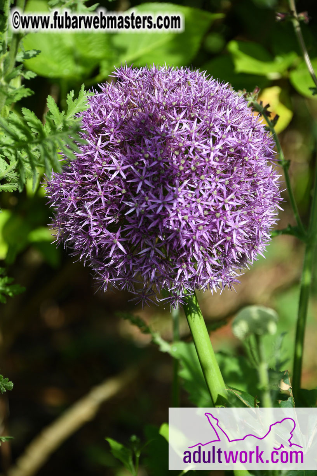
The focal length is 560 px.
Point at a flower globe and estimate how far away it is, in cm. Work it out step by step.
Position in the image: (167, 185)
Opposite edges: (142, 301), (191, 71)
Apparent span = √((191 − 142)² + (301 − 71)²) = 235 px
Real span ≈ 10.6 cm
Distance = focal length × real span ÷ apparent span = 560 × 10.6 ÷ 235 = 25.3 cm
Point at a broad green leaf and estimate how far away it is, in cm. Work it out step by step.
Position in the image: (165, 39)
Opposite edges: (119, 52), (222, 16)
Apparent span = √((222 − 119)² + (52 − 16)²) = 109 px
Real span ≈ 7.2 cm
Distance = focal length × real span ÷ apparent span = 560 × 7.2 ÷ 109 = 37.0 cm
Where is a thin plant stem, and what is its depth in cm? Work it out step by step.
Position in the image: (284, 167)
Opposite edges: (255, 101), (305, 235)
Apparent span = √((305 − 255)² + (235 − 101)²) = 143 px
Real span ≈ 7.5 cm
Distance = focal length × real span ÷ apparent span = 560 × 7.5 ÷ 143 = 29.4 cm
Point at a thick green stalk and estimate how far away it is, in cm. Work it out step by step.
Position in the image: (206, 352)
Opposite edges: (188, 295), (221, 405)
Apparent span = √((221 − 188)² + (405 − 295)²) = 115 px
Real span ≈ 5.2 cm
Distance = focal length × real span ÷ apparent span = 560 × 5.2 ÷ 115 = 25.3 cm
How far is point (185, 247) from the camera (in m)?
0.249
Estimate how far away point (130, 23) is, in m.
0.374
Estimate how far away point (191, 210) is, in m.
0.245
